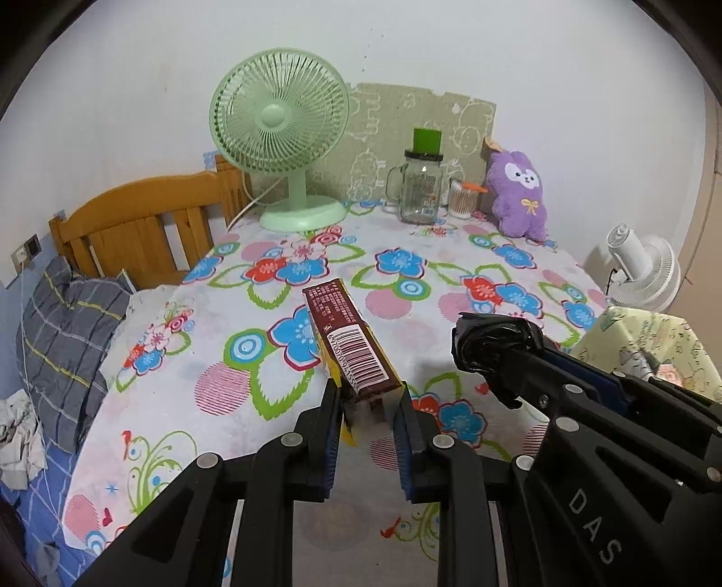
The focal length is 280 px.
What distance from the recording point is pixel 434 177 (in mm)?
448

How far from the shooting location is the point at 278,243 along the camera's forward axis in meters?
0.433

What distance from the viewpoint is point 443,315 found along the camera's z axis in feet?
0.997

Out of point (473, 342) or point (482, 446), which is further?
point (482, 446)

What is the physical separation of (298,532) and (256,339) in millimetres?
187

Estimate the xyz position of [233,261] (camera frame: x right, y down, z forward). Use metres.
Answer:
(-0.201, -0.083, 0.390)

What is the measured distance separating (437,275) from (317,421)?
1.028 ft

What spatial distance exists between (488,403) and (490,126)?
600 millimetres

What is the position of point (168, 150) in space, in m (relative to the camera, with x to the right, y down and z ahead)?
(-0.496, -0.419, 0.479)

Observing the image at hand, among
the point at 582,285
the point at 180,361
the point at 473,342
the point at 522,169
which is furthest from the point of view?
the point at 522,169

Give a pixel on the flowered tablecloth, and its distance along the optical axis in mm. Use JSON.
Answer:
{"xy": [252, 280], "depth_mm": 348}

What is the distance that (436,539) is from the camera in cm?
13.3

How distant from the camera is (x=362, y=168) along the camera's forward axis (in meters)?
0.565

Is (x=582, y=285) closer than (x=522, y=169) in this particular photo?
Yes

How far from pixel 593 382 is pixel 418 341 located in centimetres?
19.2

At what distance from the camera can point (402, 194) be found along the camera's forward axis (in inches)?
18.92

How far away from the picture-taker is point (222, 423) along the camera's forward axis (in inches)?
7.63

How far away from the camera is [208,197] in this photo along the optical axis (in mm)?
548
